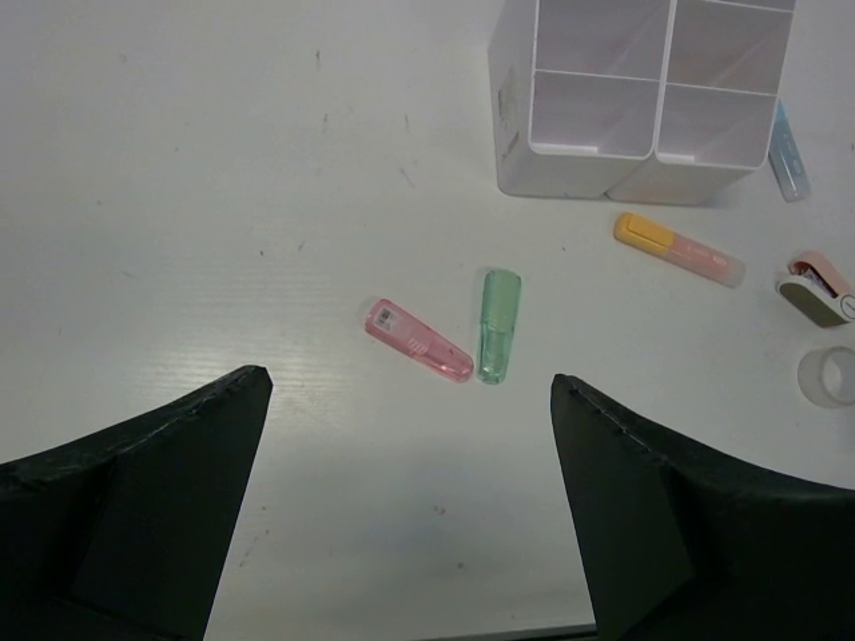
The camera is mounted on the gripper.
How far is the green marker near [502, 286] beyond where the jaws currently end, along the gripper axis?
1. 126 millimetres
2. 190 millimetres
2.
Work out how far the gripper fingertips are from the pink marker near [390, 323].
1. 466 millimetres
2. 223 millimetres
2.
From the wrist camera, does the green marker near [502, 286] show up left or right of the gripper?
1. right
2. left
1.
